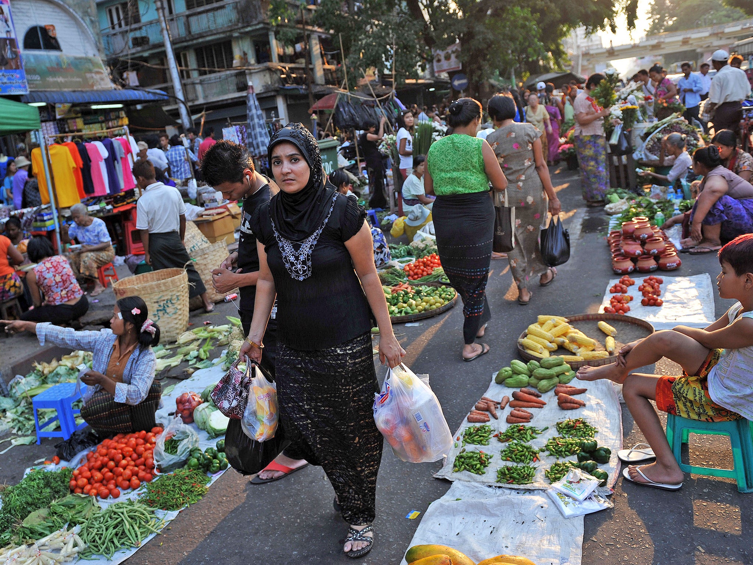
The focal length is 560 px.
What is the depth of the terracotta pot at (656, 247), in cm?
655.9
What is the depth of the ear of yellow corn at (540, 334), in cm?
491.8
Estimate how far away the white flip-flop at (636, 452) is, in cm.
338.7
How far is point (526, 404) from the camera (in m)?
4.08
